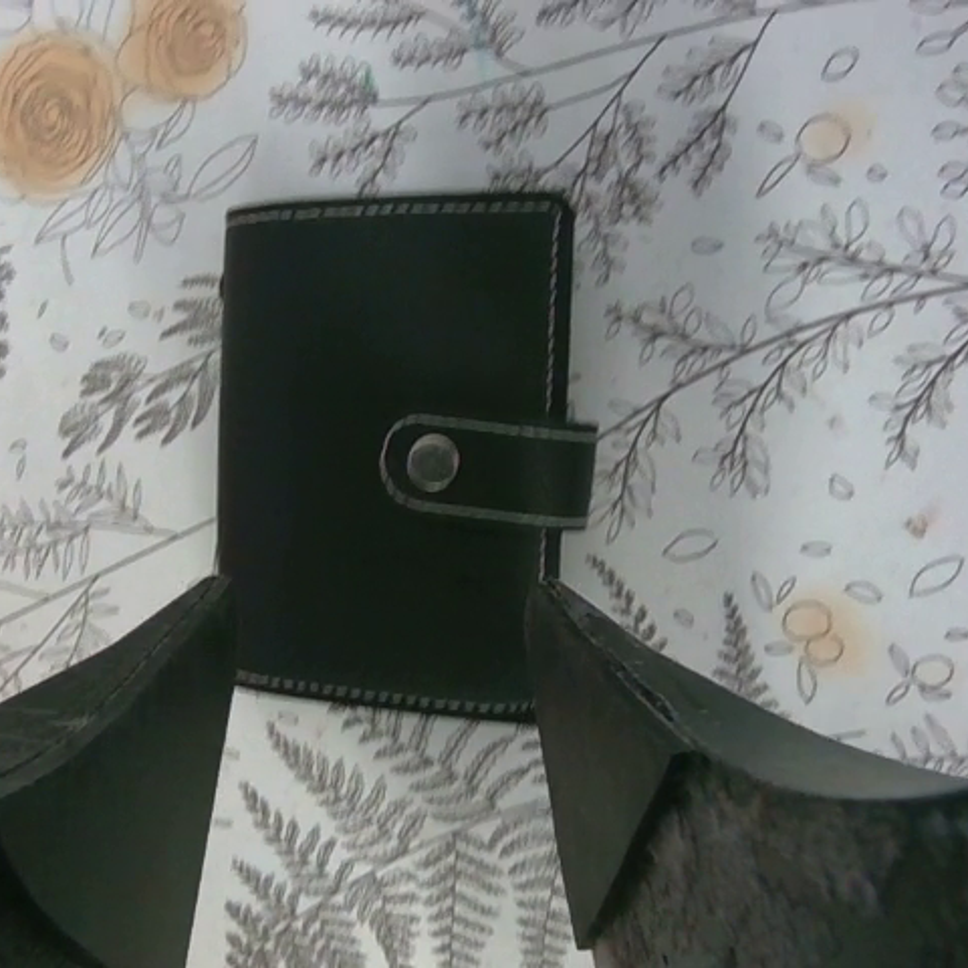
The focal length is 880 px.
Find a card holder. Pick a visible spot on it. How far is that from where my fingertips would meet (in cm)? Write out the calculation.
Where the fingertips would meet: at (380, 601), depth ≈ 14.9 cm
Card holder: at (404, 454), depth ≈ 17.2 cm
Forward = object depth − fingertip depth = 17.2 − 14.9 = 2.3 cm
Right of the fingertips ≈ 0.5 cm
Down from the fingertips ≈ -2.6 cm
Straight-line distance = √(forward² + right² + down²) = √(2.3² + 0.5² + (-2.6)²) = 3.5 cm
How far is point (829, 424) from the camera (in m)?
0.169
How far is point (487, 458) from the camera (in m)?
0.166
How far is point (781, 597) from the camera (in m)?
0.175
